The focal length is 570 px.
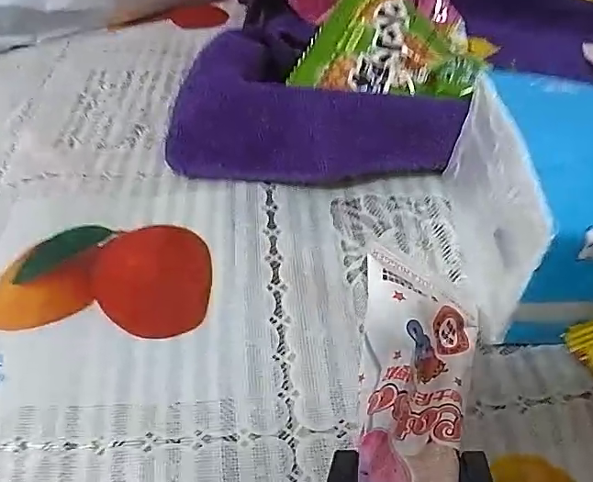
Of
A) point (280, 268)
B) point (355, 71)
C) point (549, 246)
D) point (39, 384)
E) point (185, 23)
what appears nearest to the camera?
point (549, 246)

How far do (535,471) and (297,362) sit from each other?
0.252 feet

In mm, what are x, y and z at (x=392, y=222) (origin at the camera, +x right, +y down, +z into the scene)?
(36, -7, 211)

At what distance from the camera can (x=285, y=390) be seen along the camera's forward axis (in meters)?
0.159

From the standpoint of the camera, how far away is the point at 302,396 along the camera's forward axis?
6.18 inches

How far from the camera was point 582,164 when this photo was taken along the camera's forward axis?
0.148m

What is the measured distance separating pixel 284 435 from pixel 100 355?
6.3 centimetres

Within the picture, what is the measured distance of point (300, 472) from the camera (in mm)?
140

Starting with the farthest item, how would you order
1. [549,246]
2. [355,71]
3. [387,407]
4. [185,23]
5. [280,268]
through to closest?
[185,23]
[355,71]
[280,268]
[549,246]
[387,407]

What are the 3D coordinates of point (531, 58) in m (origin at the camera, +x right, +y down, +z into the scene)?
(0.146, -0.124, 0.332)

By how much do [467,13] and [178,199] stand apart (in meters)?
0.263

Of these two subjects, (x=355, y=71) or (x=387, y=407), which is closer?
(x=387, y=407)

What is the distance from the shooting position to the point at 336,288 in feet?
0.615

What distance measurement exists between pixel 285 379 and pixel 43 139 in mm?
176

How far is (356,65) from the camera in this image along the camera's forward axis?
0.723 feet

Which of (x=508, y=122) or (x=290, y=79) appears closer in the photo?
(x=508, y=122)

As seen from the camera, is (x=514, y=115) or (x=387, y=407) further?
(x=514, y=115)

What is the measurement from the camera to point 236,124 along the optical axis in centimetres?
21.5

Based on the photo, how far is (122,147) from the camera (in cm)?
24.5

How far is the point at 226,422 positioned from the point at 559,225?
104 mm

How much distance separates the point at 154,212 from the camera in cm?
21.3

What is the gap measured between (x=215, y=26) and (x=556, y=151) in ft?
0.853

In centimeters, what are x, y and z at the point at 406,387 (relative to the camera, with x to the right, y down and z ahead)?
(2.2, 3.0, 11.1)
